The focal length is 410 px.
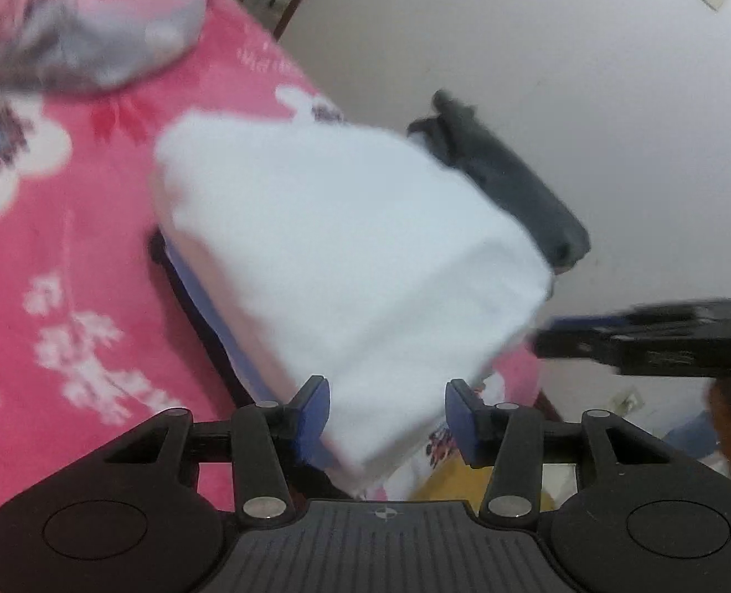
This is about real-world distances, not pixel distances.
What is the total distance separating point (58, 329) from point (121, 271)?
0.083m

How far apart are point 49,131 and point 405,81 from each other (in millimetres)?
1287

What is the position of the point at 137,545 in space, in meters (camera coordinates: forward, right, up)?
(0.050, -0.037, -0.039)

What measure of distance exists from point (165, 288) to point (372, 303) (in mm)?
214

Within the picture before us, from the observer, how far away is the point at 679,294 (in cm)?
93.8

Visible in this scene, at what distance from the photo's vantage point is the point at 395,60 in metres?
1.367

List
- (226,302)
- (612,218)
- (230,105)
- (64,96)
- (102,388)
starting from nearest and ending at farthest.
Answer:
1. (226,302)
2. (102,388)
3. (64,96)
4. (230,105)
5. (612,218)

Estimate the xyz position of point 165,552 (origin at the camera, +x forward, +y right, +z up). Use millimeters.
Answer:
(49, -31, -39)

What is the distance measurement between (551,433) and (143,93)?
2.004 feet

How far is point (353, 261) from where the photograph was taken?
0.244 m

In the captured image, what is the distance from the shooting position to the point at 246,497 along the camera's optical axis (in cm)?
6.6

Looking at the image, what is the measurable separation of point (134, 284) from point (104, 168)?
0.160m

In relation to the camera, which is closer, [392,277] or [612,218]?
[392,277]

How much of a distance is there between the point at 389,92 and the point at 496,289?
1364 millimetres

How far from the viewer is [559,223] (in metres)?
0.397

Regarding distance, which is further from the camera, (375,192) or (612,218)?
(612,218)

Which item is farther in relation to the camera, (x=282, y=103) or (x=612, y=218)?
(x=612, y=218)

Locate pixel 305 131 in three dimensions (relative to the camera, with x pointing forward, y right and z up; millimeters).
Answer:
(321, -51, 135)

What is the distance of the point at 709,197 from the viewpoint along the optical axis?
0.819 metres

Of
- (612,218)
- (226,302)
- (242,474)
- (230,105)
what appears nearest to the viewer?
(242,474)

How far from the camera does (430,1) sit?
3.953 feet

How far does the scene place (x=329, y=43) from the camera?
1.546 m

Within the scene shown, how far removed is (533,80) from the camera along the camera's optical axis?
1.076 metres
